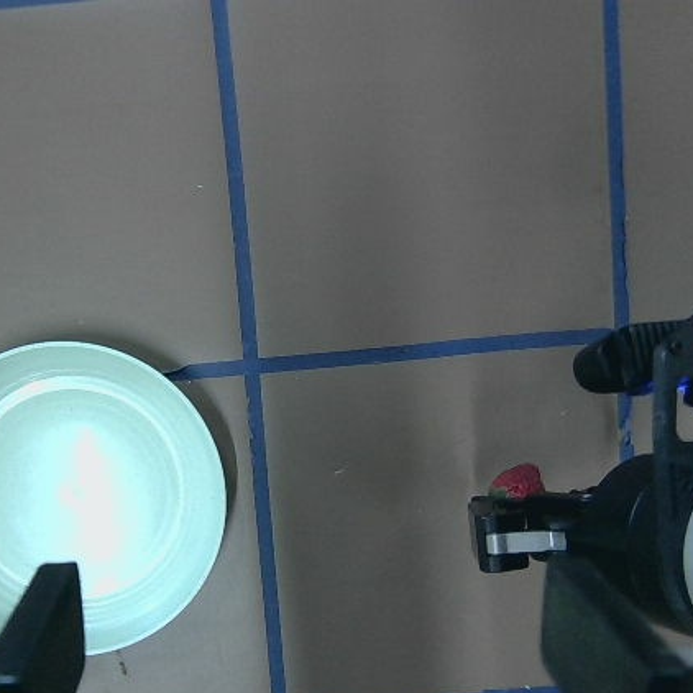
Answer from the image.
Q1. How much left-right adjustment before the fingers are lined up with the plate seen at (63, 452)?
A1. Left 142 millimetres.

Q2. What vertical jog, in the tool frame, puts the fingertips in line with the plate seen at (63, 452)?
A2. Down 68 millimetres.

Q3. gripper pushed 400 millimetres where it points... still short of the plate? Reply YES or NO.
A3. NO.

